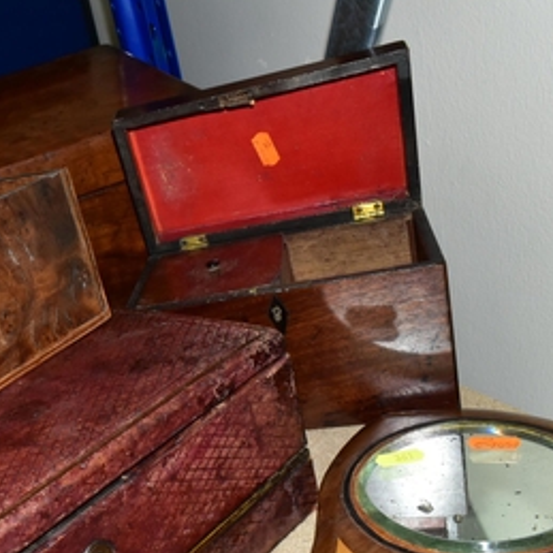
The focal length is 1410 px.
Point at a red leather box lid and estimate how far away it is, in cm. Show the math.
Pixel: (274, 150)
Edge pixels: (131, 184), (411, 116)
Apparent size = √((411 − 131)² + (184 − 116)²) = 288 px
Physical size ≈ 18.0 cm
Distance from the camera = focal length × physical size ÷ apparent size = 1410 × 18.0 ÷ 288 = 88.1 cm
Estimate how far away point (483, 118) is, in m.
0.862
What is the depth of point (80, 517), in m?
0.673
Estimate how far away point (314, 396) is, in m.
0.832
